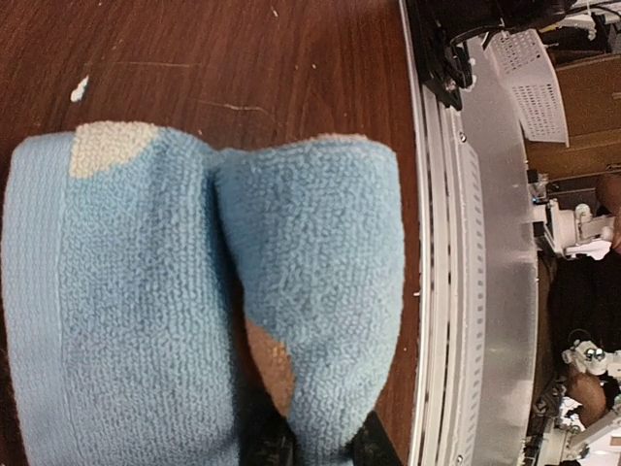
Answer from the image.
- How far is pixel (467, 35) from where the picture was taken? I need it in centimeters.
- 22.8 centimeters.
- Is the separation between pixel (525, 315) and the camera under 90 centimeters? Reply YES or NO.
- YES.
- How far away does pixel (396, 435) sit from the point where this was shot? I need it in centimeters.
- 16.0 centimeters.
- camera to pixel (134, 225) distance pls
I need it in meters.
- 0.067 meters.
